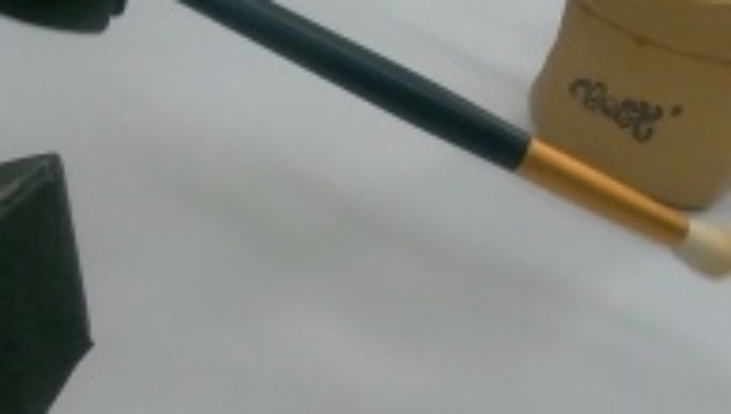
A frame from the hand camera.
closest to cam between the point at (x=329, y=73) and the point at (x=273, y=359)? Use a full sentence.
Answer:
Between the point at (x=329, y=73) and the point at (x=273, y=359), the one more in the foreground is the point at (x=329, y=73).
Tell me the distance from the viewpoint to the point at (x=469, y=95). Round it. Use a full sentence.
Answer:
Seen from the camera, the point at (x=469, y=95) lies at a depth of 33 centimetres.
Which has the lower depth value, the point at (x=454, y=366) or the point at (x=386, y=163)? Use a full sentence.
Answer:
Of the two, the point at (x=454, y=366) and the point at (x=386, y=163), the one nearest the camera is the point at (x=454, y=366).
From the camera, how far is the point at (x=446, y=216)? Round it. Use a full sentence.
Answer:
In this image, the depth of the point at (x=446, y=216) is roughly 27 centimetres.
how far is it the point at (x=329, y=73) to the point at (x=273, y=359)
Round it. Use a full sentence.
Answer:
Going straight from the point at (x=329, y=73) to the point at (x=273, y=359) covers 11 centimetres.
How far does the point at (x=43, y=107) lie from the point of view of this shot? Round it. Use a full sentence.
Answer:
The camera sees the point at (x=43, y=107) at a depth of 32 centimetres.
